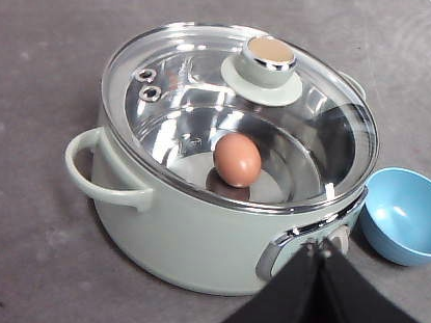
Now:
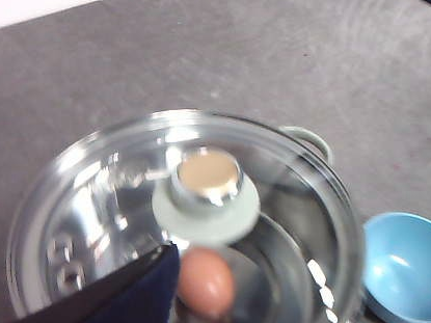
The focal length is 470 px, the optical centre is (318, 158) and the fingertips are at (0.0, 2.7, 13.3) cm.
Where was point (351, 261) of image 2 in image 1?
[364, 165]
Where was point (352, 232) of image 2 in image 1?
[370, 145]
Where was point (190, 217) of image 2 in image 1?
[247, 81]
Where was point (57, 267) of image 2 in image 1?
[141, 83]
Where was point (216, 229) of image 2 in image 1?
[264, 95]
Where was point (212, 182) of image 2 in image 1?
[271, 58]
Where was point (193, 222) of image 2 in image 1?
[248, 85]
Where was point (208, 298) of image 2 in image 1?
[238, 169]
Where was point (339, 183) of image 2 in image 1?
[366, 110]
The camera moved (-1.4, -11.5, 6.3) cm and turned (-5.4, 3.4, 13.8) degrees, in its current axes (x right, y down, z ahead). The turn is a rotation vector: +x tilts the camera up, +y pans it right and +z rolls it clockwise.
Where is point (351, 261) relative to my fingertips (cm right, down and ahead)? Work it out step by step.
In image 1: (364, 165)
Lens distortion: small
With the camera's turn undone = (364, 165) rotated by (5.4, -3.4, -13.8) degrees = (331, 113)
Parallax in y = 113 - 261 = -148 px
Pixels from centre = 113 - 158 = -45 px
Depth = (focal length * move down - pixels from centre * move ahead) / parallax = (470 * (-11.5) - (-45) * 6.3) / (-148) = (-5405 - (-283.5)) / (-148) = -5121.5 / (-148) = 34.6 cm
Right of the camera = (x - centre x) * depth / focal length = (351 - 318) * 34.6 / 470 = 2.4 cm
Down from the camera = (y - centre y) * depth / focal length = (261 - 158) * 34.6 / 470 = 7.6 cm
From the fingertips = (right, down, depth) - fingertips = (2.4, 7.6, 34.6) - (0.0, 2.7, 13.3) = (2.4, 4.9, 21.3) cm
Would closing now pinch that exact spot? no
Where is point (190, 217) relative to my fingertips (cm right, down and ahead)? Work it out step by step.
In image 1: (247, 81)
Lens distortion: small
With the camera's turn undone = (247, 81) rotated by (5.4, -3.4, -13.8) degrees = (195, 57)
Parallax in y = 57 - 217 = -160 px
Pixels from centre = 57 - 158 = -101 px
Depth = (focal length * move down - pixels from centre * move ahead) / parallax = (470 * (-11.5) - (-101) * 6.3) / (-160) = (-5405 - (-636.3)) / (-160) = -4768.7 / (-160) = 29.8 cm
Right of the camera = (x - centre x) * depth / focal length = (190 - 318) * 29.8 / 470 = -8.1 cm
Down from the camera = (y - centre y) * depth / focal length = (217 - 158) * 29.8 / 470 = 3.7 cm
From the fingertips = (right, down, depth) - fingertips = (-8.1, 3.7, 29.8) - (0.0, 2.7, 13.3) = (-8.1, 1.0, 16.5) cm
Would closing now pinch that exact spot? no
